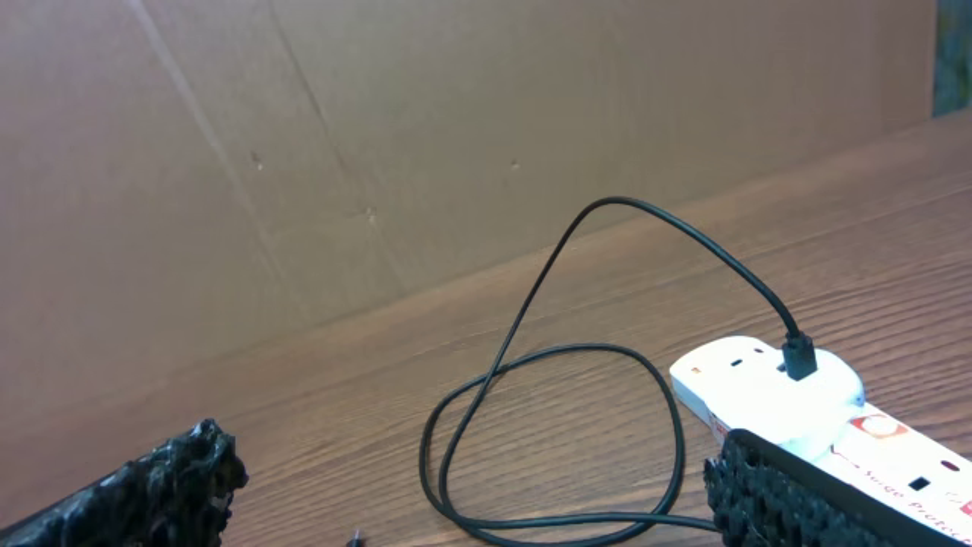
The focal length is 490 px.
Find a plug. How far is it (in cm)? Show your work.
Location: (798, 347)
Endpoints: (794, 336), (804, 378)
Apparent size = √((804 − 794)² + (378 − 336)²) = 43 px
True size ≈ 2.2 cm
Distance = focal length × true size ÷ apparent size = 490 × 2.2 ÷ 43 = 25.1 cm
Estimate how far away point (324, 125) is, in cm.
58.3
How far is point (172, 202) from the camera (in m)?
0.621
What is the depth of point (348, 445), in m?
0.422
